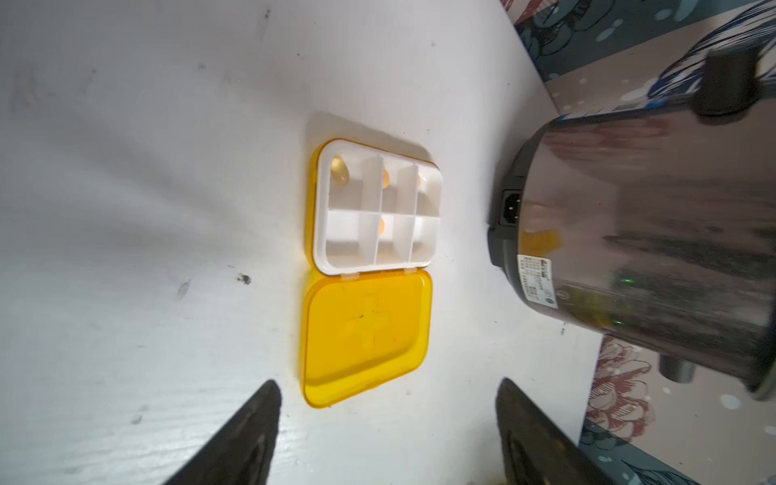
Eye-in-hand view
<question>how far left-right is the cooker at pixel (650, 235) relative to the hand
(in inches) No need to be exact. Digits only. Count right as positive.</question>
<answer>6</answer>
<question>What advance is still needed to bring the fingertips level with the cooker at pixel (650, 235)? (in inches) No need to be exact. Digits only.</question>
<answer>3</answer>
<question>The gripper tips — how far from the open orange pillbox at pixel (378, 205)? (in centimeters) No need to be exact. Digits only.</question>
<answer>9</answer>
